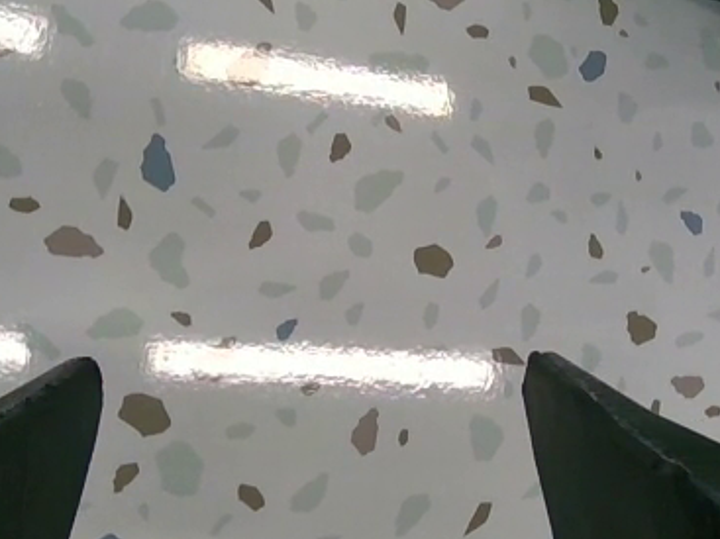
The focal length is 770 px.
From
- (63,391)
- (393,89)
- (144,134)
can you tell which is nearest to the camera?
(63,391)

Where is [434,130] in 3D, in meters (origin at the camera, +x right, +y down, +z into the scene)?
(0.032, -0.060, 0.328)

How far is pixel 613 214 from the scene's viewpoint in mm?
361

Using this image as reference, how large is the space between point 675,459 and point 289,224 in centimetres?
23.6

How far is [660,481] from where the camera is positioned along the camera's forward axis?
0.09 meters

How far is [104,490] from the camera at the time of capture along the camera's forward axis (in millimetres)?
305

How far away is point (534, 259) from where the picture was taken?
0.35 m

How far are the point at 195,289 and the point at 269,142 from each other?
6.6cm

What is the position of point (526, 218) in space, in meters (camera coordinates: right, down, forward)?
(0.076, -0.023, 0.347)

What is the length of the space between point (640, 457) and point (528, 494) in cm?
28.9

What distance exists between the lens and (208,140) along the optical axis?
0.983ft

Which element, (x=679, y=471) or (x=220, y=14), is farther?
(x=220, y=14)

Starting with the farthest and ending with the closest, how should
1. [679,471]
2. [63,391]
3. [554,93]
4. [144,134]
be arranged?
[554,93] → [144,134] → [63,391] → [679,471]

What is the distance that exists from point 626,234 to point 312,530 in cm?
19.9

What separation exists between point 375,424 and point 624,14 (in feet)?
0.72

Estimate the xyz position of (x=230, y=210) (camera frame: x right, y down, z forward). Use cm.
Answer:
(-5.2, -2.4, 30.6)

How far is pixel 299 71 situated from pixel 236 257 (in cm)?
8.0

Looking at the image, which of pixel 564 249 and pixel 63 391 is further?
pixel 564 249

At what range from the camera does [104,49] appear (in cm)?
28.3

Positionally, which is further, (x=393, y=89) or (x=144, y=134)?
(x=393, y=89)

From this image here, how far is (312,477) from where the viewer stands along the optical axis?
13.06 inches

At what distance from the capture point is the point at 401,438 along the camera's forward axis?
0.34 meters

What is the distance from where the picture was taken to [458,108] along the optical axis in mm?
330
